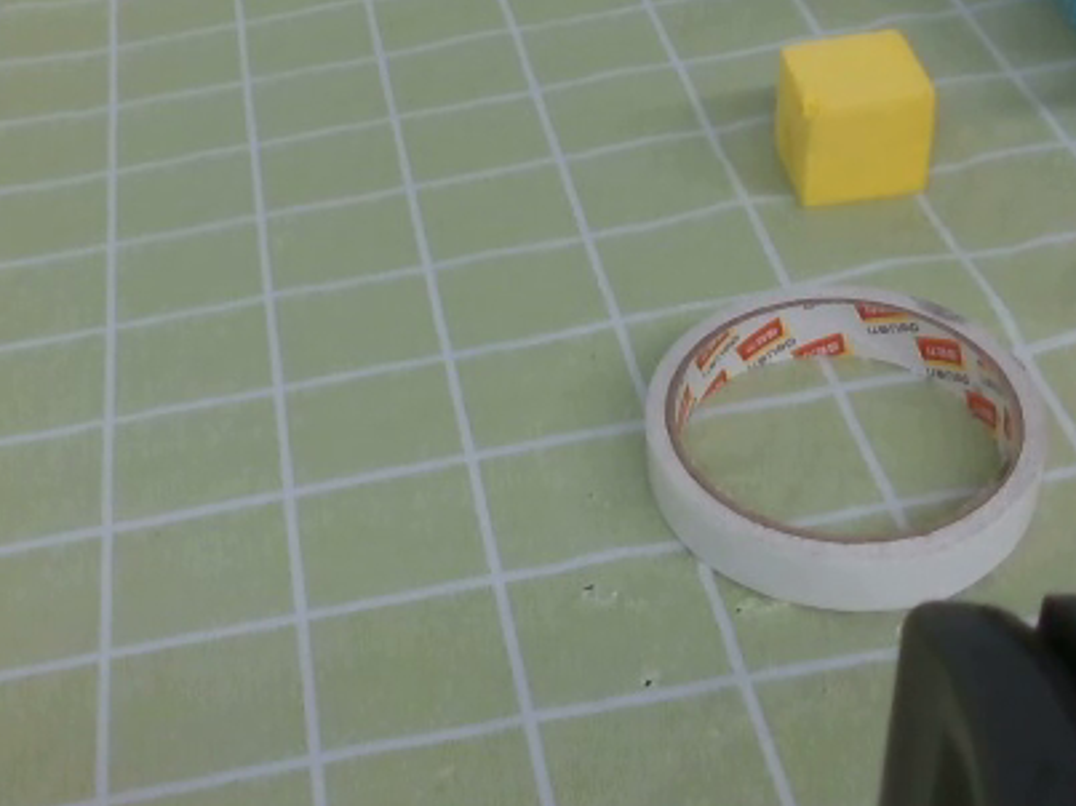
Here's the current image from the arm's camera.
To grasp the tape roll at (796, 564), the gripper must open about 0.093 m.
